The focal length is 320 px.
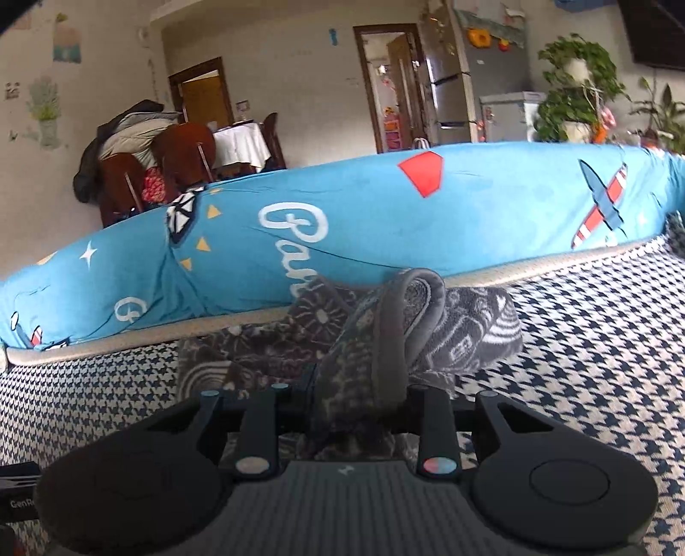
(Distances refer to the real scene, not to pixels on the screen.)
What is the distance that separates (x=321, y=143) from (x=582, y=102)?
316.8 centimetres

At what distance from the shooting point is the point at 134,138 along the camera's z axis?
116.9 centimetres

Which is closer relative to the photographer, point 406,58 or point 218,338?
point 218,338

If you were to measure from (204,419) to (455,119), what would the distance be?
8.149 ft

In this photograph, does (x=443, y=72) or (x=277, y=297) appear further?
(x=443, y=72)

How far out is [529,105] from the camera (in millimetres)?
1238

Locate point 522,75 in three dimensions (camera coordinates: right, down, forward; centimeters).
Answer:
(124.2, -156.3, 157.5)

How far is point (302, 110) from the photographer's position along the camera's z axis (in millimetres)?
3442

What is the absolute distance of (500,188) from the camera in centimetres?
37.0

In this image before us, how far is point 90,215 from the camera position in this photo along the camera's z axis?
4.413ft

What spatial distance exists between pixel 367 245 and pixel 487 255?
0.160 metres

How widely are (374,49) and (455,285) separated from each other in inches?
183.01

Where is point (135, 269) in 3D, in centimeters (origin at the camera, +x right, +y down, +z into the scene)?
(-31.0, -4.1, 39.6)

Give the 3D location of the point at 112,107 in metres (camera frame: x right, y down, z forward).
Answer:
(-1.623, -1.325, 1.477)

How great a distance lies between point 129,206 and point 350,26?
3529mm

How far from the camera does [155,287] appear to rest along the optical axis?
39.8 cm

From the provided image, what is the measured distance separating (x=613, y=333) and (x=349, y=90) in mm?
4088

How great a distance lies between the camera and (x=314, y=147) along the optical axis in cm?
365.3

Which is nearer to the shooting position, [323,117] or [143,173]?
[143,173]

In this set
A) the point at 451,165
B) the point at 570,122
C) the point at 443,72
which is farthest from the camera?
the point at 443,72

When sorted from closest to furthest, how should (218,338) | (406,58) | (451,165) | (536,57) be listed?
1. (218,338)
2. (451,165)
3. (536,57)
4. (406,58)

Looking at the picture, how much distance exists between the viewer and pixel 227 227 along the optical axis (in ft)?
1.263

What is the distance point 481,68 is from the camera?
1.583 meters
